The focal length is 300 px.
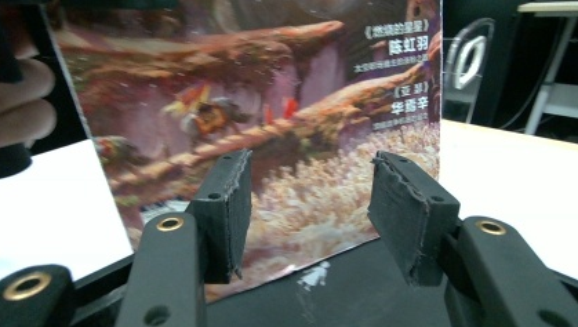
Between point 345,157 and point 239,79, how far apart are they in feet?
0.256

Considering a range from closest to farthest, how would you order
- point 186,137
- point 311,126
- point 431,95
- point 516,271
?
point 516,271, point 186,137, point 311,126, point 431,95

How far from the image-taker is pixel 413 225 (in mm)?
78

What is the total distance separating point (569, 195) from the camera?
283 millimetres

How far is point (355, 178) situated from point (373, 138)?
0.027 m

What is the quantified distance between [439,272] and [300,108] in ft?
0.368

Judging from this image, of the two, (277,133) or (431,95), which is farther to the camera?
(431,95)

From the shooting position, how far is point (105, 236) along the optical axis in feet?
0.907

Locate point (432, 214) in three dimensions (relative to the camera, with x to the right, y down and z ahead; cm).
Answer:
(3.5, 1.2, 7.2)

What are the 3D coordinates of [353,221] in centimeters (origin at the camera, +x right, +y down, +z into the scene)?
(4.1, 3.7, 19.1)

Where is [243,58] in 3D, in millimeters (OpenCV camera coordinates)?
(-23, -52, 149)

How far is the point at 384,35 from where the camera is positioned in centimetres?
17.4

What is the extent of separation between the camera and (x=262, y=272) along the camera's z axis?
6.86 inches

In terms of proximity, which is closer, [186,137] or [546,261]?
[186,137]

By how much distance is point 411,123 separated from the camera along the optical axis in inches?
7.72

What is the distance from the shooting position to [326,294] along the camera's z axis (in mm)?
165

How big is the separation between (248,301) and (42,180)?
0.368 meters

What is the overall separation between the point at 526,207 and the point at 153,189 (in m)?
0.310

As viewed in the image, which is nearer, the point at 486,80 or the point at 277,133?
the point at 277,133

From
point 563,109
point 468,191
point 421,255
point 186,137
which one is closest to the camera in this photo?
point 421,255

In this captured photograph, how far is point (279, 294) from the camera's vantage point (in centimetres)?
16.8

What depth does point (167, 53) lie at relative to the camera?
13.4cm

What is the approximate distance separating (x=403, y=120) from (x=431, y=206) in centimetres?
13.3
